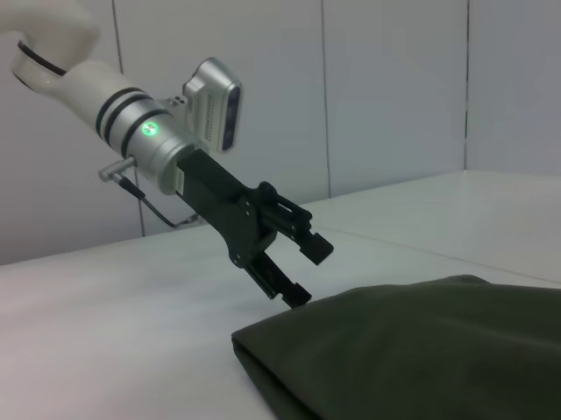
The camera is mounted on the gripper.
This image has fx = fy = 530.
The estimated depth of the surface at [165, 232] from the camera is 36.7 inches.
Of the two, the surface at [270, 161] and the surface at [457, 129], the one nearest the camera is the surface at [270, 161].
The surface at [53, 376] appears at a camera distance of 16.4 inches.
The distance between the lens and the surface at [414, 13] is 45.6 inches.
